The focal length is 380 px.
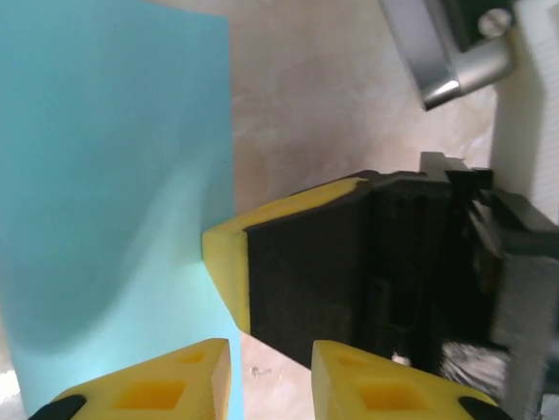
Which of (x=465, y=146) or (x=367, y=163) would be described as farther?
(x=465, y=146)

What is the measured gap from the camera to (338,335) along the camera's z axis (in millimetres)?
102

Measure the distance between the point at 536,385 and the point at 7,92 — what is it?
5.80 inches

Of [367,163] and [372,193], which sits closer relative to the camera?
[372,193]

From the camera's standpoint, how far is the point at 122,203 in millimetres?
126

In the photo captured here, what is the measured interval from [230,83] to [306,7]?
0.157 ft

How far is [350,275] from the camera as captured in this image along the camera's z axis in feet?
0.321

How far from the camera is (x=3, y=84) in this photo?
3.95 inches

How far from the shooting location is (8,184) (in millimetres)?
105

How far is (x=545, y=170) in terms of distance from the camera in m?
0.089

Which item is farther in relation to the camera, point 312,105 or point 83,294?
point 312,105

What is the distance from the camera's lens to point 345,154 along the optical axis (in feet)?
0.608

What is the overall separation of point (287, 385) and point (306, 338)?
10.5 centimetres

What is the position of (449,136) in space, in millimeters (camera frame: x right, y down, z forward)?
(105, -45, 237)

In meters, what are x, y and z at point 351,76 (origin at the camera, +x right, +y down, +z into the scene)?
(0.033, -0.062, 0.178)

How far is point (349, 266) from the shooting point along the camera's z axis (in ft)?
0.320

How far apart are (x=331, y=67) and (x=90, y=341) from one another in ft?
0.479

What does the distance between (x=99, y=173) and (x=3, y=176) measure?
2.6 centimetres

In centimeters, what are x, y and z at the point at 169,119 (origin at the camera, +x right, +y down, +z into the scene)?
(-3.8, -3.1, 13.0)

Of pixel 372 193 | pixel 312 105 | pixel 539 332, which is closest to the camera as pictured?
pixel 539 332

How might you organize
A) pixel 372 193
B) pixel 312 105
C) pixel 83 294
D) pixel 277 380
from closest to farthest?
1. pixel 372 193
2. pixel 83 294
3. pixel 312 105
4. pixel 277 380

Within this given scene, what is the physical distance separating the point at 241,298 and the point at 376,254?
1.54 inches

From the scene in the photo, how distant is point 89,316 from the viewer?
126mm
